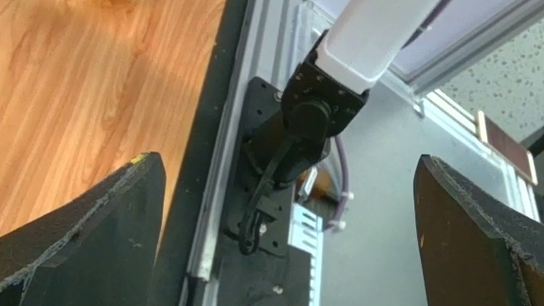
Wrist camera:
Camera distance of the spot at (197, 137)?
=> The distance from the camera to the spot at (197, 137) is 0.589 meters.
Tell me the distance from the camera to the spot at (325, 259).
=> From the viewpoint of this photo, the spot at (325, 259) is 0.620 meters away.
At what distance from the camera does the spot at (392, 278) appear?
=> Seen from the camera, the spot at (392, 278) lies at a depth of 0.673 meters.
Next: the spot at (221, 149) or the spot at (405, 268), which is closer to the camera?
=> Weighing the spot at (221, 149) against the spot at (405, 268) for camera distance, the nearer is the spot at (221, 149).
What distance separates the spot at (385, 305) from the camera?
=> The camera sees the spot at (385, 305) at a depth of 0.644 meters.
Camera distance of the spot at (229, 29)?
=> The distance between the lens and the spot at (229, 29) is 0.718 meters.
